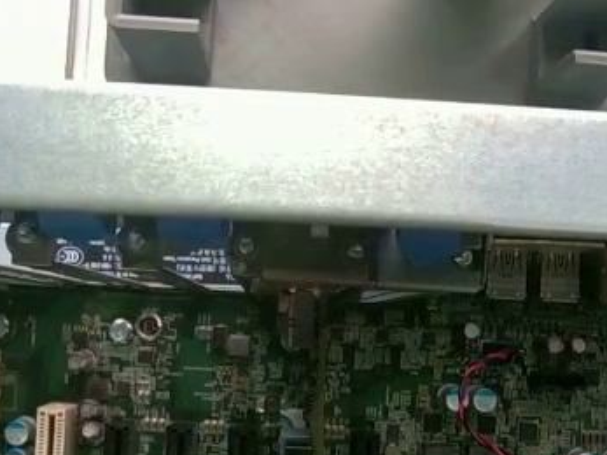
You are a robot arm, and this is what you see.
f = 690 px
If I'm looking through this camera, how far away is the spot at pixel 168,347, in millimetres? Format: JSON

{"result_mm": 232}

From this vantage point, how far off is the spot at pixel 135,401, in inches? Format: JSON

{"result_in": 9.0}

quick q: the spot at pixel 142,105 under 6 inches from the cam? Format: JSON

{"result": true}

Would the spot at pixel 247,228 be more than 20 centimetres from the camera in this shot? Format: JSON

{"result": false}

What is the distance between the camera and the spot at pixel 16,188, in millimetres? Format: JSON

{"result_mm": 87}

